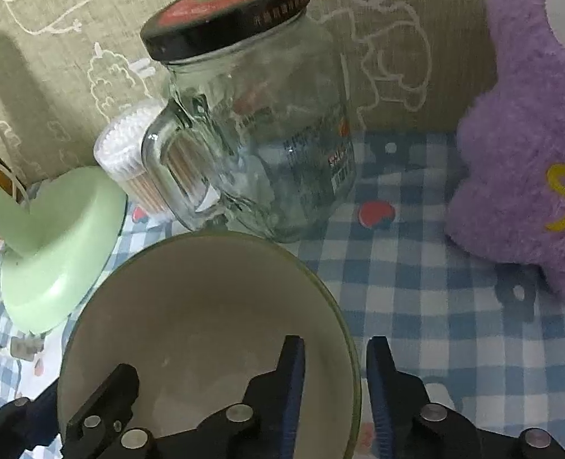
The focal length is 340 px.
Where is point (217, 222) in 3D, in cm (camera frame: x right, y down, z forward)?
(-3.7, -0.4, 19.4)

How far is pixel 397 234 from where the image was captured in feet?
0.636

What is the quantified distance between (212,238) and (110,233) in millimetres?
161

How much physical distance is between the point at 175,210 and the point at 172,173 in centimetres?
2.2

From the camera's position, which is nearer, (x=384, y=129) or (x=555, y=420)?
(x=555, y=420)

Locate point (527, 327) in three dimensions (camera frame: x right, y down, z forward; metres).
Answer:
(0.125, 0.049, 0.140)

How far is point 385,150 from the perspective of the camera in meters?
0.230

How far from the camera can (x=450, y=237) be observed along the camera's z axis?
7.20 inches

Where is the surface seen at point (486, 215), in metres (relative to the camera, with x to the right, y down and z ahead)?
(0.097, -0.009, 0.145)

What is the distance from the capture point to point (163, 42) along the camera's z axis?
0.112m

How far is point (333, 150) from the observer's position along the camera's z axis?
173mm

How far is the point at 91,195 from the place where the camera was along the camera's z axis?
0.270 m

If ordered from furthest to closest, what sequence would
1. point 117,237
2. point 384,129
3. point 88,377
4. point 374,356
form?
1. point 117,237
2. point 384,129
3. point 88,377
4. point 374,356

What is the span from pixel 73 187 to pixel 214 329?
8.92 inches

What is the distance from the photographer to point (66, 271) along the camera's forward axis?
233 mm

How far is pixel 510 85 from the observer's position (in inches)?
4.62

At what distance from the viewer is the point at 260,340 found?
0.508 feet

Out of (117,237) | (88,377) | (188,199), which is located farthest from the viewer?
(117,237)

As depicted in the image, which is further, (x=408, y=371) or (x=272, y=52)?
(x=408, y=371)

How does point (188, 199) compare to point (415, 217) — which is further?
point (415, 217)

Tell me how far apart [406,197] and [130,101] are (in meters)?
0.232

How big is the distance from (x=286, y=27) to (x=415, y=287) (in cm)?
14.2

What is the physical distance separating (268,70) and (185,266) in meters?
0.090
